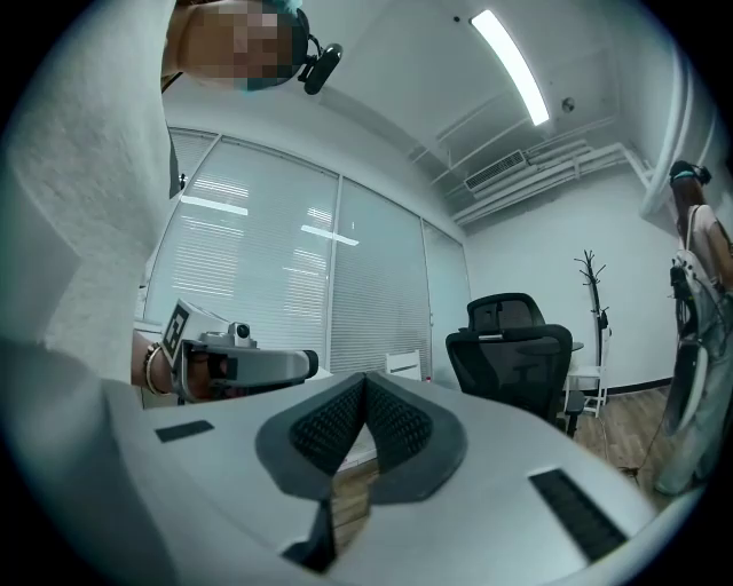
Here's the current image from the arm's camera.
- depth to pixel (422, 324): 5.3 ft
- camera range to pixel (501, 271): 7.0 ft
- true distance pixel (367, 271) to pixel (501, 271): 7.0 ft
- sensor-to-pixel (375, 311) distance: 4.3 ft
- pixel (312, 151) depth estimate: 4.2 ft
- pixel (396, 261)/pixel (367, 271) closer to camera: Pixel (367, 271)
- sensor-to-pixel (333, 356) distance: 3.5 ft
